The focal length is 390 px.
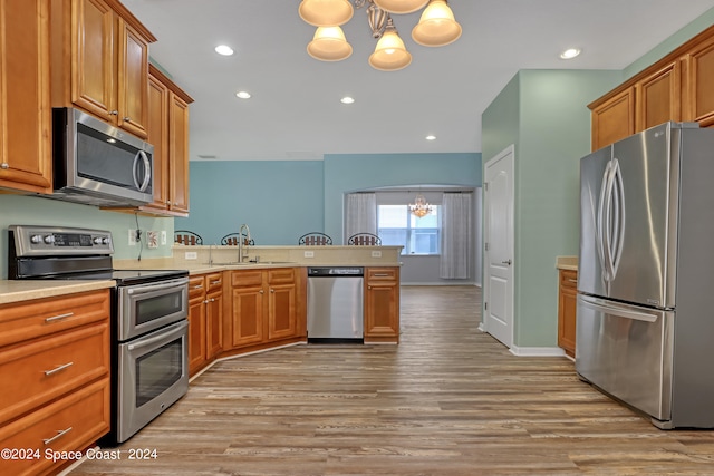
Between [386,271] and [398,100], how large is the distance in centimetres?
212

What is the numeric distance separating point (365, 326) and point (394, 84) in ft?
8.66

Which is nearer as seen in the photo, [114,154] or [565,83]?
[114,154]

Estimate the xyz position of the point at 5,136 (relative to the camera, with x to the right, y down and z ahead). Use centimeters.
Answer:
(-152, -44, 167)

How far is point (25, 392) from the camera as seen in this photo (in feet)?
4.88

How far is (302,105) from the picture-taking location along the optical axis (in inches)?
193

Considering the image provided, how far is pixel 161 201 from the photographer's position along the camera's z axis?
9.89 feet

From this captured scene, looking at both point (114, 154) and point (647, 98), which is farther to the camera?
point (647, 98)

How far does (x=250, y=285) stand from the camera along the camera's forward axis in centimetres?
369

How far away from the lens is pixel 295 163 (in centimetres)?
841

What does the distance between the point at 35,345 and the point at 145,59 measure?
1.95m

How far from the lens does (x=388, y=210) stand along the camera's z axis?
10.3 metres

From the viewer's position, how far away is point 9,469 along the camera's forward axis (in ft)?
4.64

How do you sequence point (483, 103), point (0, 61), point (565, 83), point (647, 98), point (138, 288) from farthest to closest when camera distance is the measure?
point (483, 103)
point (565, 83)
point (647, 98)
point (138, 288)
point (0, 61)

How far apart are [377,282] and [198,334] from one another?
1.87m

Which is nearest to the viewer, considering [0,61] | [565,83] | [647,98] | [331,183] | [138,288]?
[0,61]

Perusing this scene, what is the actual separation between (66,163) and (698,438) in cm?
365

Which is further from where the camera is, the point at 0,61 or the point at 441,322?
the point at 441,322

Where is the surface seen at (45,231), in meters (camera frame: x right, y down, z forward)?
(-1.77, -0.04, 2.19)

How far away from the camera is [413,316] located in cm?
583

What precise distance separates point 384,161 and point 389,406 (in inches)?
229

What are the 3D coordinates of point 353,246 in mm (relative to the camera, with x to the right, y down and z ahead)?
(-44, 101, 4375)

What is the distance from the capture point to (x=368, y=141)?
6715 mm
